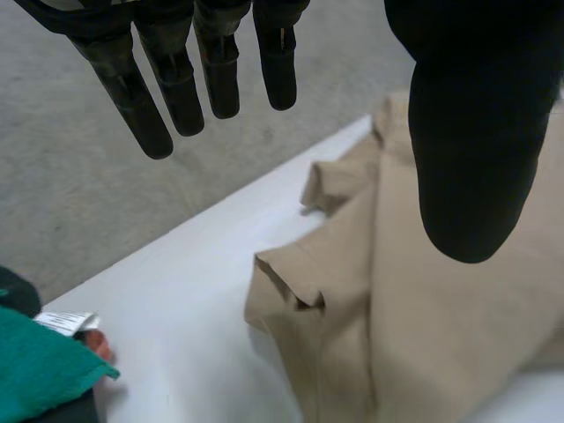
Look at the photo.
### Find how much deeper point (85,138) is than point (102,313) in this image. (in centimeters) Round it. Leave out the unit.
11

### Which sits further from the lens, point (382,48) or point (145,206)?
point (382,48)

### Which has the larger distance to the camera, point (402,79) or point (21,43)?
point (402,79)

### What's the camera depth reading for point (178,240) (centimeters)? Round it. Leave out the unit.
58

